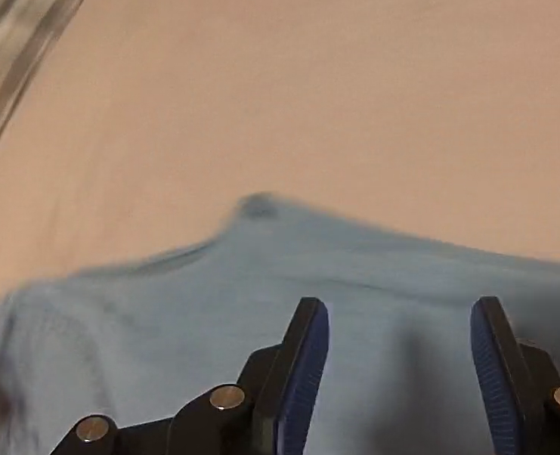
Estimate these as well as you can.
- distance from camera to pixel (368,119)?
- About 0.219 metres
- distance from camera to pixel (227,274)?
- About 0.226 metres
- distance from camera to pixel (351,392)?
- About 0.168 metres
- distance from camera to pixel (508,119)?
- About 0.176 metres
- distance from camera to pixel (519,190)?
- About 0.162 metres
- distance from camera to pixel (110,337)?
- About 0.258 metres
